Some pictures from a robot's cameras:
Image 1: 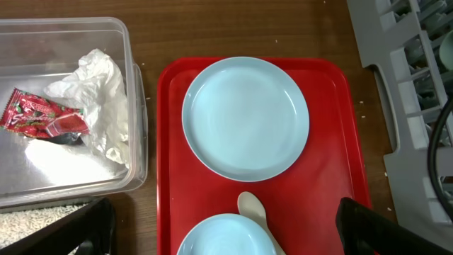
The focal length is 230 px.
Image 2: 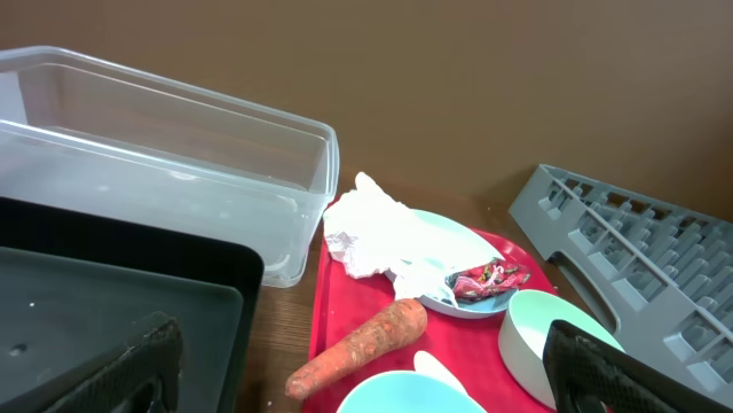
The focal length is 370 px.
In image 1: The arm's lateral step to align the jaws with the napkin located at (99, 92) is fifteen centimetres to the left.
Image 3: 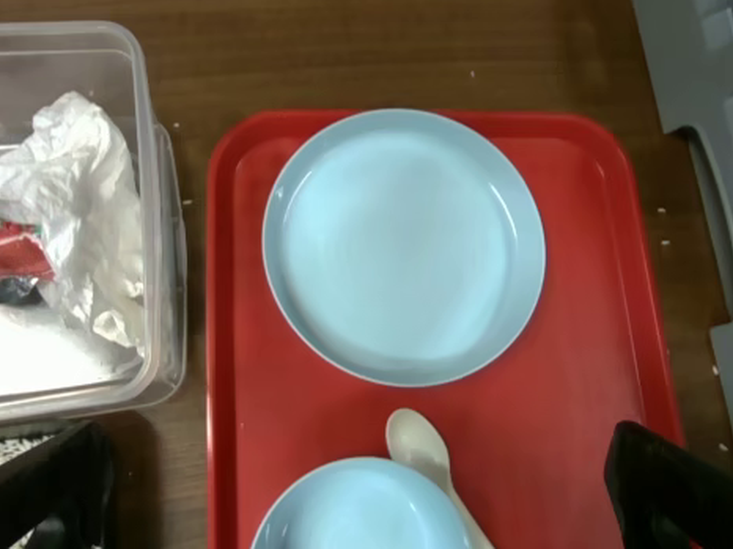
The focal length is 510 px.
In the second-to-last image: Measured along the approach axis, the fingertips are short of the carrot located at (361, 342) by thirteen centimetres.
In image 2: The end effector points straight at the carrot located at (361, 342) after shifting zero centimetres to the left and fourteen centimetres down.
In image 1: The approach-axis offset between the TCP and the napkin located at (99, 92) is eighteen centimetres.
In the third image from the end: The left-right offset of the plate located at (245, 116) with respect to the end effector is three centimetres to the right.
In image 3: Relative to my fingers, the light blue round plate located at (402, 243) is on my right.
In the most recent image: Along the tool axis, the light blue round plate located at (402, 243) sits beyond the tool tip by twenty-five centimetres.
